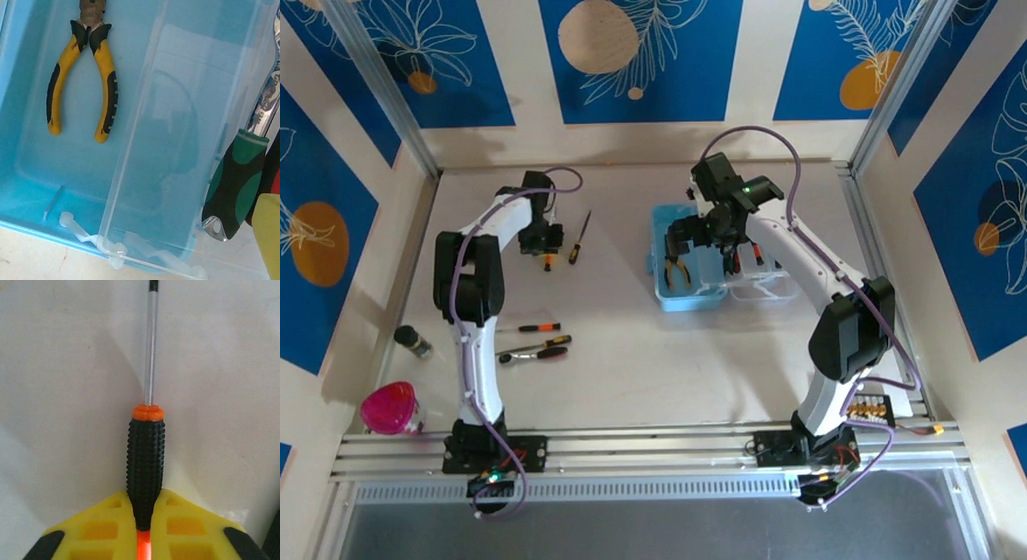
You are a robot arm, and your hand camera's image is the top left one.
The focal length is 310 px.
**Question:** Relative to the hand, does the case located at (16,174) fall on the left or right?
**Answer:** left

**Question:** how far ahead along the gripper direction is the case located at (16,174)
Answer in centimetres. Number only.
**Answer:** 14.2

